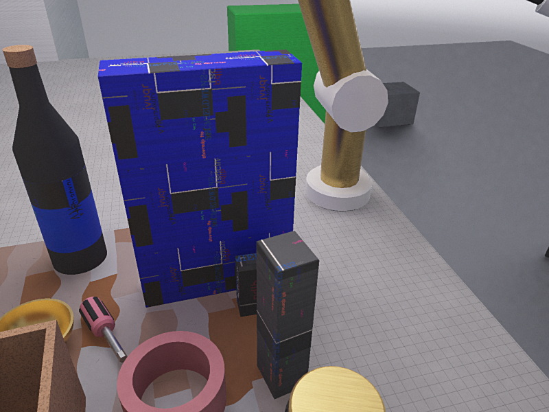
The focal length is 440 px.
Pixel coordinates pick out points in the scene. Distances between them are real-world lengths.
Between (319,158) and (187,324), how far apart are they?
49.4 centimetres

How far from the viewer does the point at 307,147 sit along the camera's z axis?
0.97 m

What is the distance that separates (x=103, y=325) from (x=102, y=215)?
0.882ft

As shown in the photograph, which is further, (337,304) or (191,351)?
(337,304)

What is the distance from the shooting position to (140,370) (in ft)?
1.49

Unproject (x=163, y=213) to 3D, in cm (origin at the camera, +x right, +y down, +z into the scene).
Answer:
(-12.7, 0.9, 50.0)

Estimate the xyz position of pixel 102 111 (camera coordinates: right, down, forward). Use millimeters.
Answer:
(-438, -240, 1115)

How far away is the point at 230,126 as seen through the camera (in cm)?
46.5

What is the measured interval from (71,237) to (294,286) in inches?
13.96

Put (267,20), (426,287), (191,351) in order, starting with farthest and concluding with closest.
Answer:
(267,20)
(426,287)
(191,351)

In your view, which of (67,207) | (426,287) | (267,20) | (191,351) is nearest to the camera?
(191,351)

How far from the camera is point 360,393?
1.086 ft

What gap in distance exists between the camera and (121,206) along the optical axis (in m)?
0.76

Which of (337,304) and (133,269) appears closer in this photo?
(337,304)

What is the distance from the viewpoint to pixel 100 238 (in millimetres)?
629

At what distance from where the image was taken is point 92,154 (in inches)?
36.22

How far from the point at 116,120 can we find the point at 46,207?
0.672ft

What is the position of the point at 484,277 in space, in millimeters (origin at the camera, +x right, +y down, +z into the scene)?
(917, 310, 1909)

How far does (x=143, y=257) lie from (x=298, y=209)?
0.32 m

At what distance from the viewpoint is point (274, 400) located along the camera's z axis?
46.6cm

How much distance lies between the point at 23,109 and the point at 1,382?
0.29 meters

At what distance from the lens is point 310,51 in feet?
5.89
